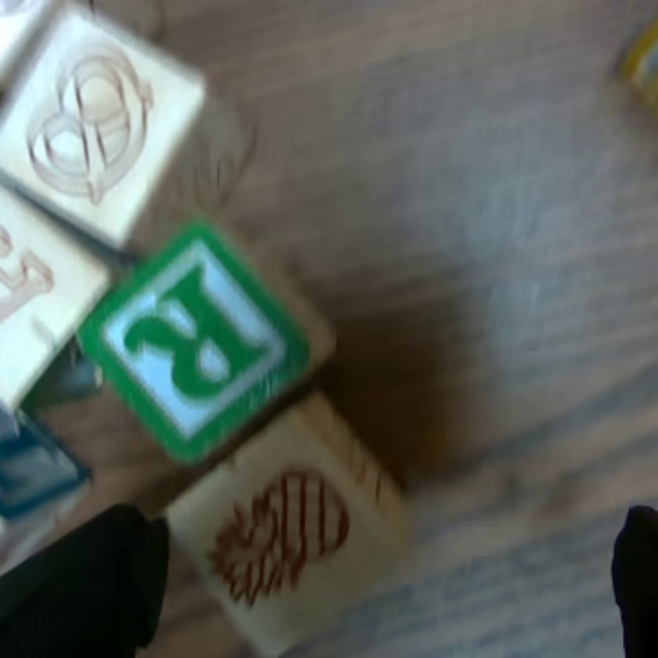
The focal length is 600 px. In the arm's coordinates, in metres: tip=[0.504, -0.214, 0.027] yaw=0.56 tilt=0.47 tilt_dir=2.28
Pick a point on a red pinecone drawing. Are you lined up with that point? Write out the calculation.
Red pinecone drawing: pixel (284, 530)
Where the gripper would land: (361, 540)
Offset right in the picture ≈ -0.012 m
Offset up in the picture ≈ 0.002 m
Picture right, in the arm's axes = (cos(yaw), sin(yaw)) = (cos(0.56), sin(0.56)) = (0.847, 0.531)
Picture up, in the arm's axes = (-sin(yaw), cos(yaw)) = (-0.531, 0.847)
Move = offset right · picture right + offset up · picture up = -0.012 · (0.847, 0.531) + 0.002 · (-0.531, 0.847) = (-0.011, -0.005) m
New position = tip + move = (0.504, -0.214) + (-0.011, -0.005) = (0.493, -0.219) m
Length of the move = √((-0.011)² + (-0.005)²) = 0.012 m
Lined up (within 0.02 m)? 0.012 < 0.02, so yes
